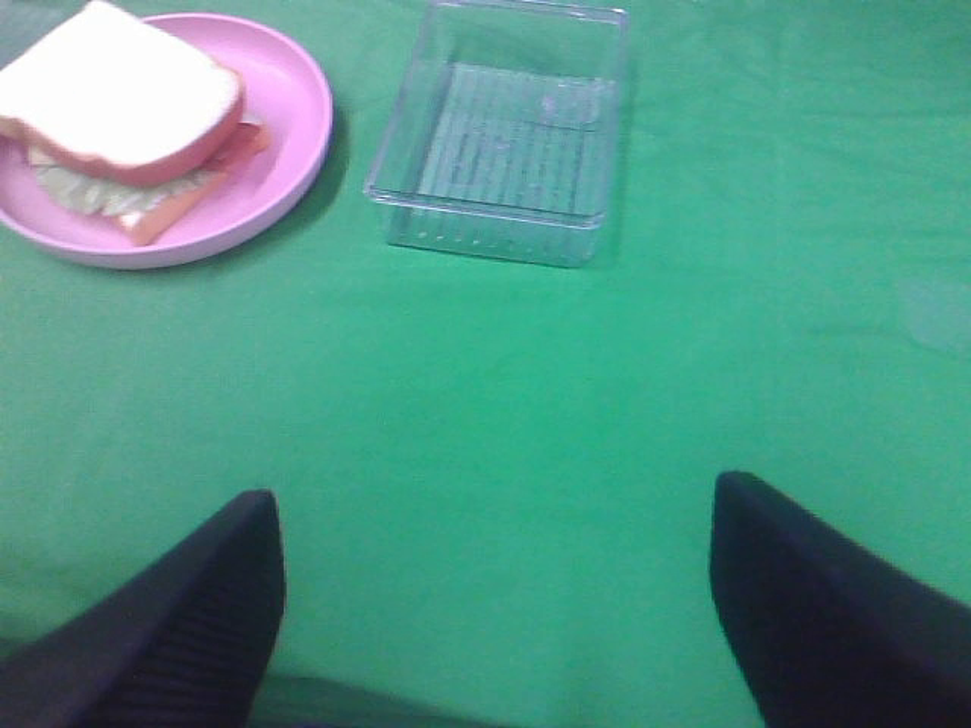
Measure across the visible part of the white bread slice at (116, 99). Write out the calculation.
True span ≈ 12.1 cm
Edges: (24, 53), (215, 149)
Apparent span = √((215 - 24)² + (149 - 53)²) = 214 px
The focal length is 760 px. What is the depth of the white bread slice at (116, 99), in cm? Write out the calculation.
Depth = focal length · true span / apparent span = 760 · 12.1 / 214 = 43.0 cm
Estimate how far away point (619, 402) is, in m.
0.392
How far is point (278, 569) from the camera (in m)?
0.117
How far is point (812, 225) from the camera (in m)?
0.466
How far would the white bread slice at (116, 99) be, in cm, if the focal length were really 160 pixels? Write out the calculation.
Depth = focal length · true span / apparent span = 160 · 12.1 / 214 = 9.0 cm
